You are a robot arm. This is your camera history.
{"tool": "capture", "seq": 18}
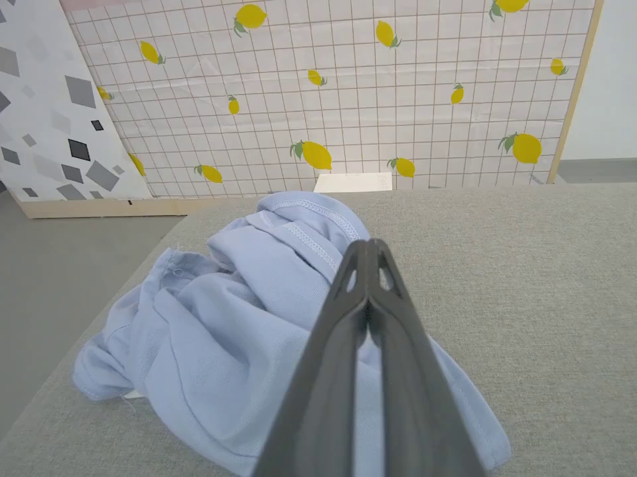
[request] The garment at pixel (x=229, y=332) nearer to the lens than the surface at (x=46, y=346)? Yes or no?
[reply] yes
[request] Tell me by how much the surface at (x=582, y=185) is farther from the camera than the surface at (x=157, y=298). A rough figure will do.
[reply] 15cm
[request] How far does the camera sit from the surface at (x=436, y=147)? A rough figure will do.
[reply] 82cm
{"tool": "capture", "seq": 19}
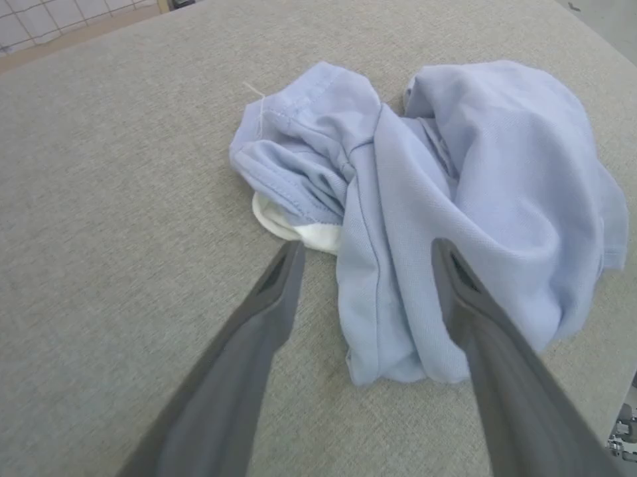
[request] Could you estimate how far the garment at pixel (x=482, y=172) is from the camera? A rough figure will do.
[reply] 19cm
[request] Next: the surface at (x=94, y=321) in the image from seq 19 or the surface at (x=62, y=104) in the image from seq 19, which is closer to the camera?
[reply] the surface at (x=94, y=321) in the image from seq 19
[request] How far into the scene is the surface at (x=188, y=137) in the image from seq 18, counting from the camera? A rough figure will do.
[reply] 92cm
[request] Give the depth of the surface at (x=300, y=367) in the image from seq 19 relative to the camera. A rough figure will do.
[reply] 17cm
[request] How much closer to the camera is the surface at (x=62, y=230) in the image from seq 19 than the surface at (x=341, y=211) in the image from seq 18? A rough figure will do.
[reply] 7cm
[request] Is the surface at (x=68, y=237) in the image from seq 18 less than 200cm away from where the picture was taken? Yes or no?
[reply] yes
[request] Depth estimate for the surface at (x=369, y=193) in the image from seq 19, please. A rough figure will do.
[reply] 19cm
